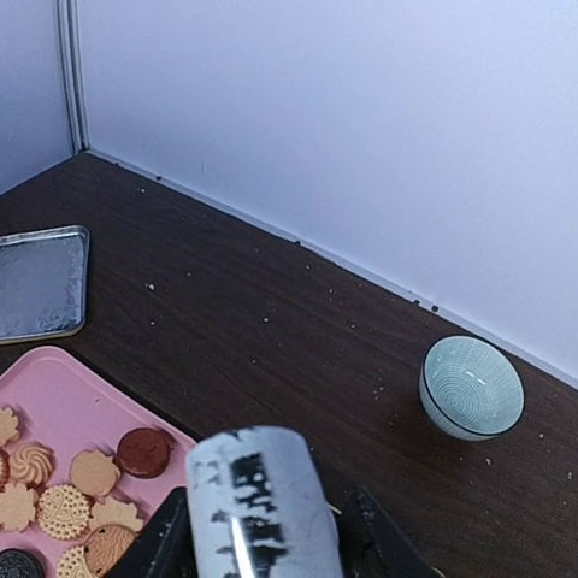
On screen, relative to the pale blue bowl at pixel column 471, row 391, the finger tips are lower.
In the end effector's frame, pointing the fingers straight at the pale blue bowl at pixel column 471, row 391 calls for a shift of 20.9 cm to the right and 15.8 cm down.
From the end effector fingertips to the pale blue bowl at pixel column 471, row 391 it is 35.0 cm.
